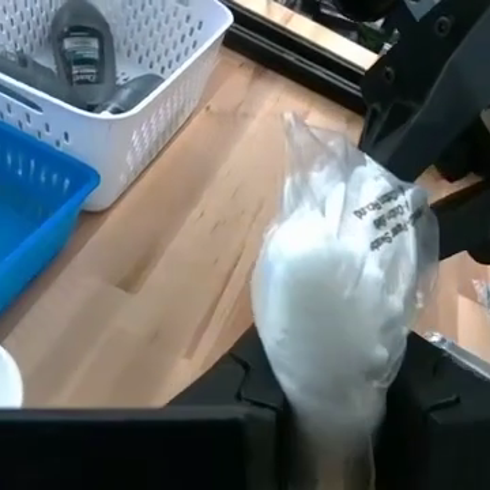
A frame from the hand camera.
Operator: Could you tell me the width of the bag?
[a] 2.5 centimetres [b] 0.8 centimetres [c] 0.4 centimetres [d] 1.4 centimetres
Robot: [a] 2.5 centimetres
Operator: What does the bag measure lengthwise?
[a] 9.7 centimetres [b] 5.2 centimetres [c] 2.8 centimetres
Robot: [b] 5.2 centimetres
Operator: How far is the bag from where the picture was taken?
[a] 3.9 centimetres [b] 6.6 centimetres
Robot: [b] 6.6 centimetres
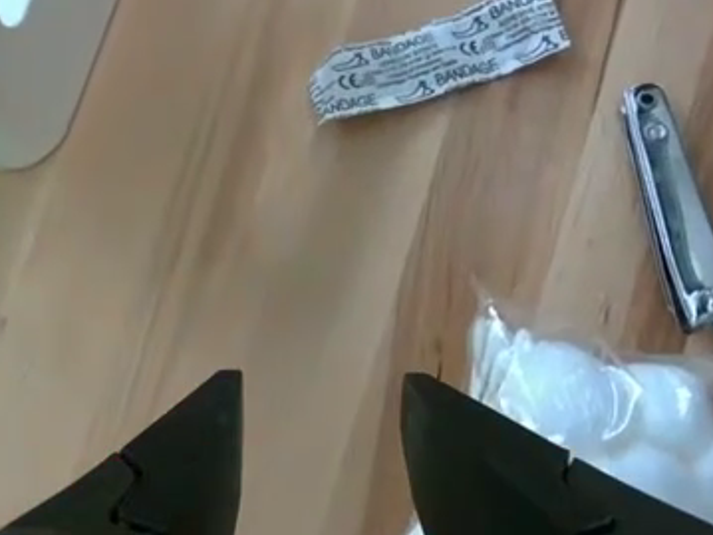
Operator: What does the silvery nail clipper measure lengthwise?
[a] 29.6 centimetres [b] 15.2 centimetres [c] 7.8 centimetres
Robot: [c] 7.8 centimetres
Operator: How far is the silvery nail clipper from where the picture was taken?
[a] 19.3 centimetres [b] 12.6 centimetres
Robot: [a] 19.3 centimetres
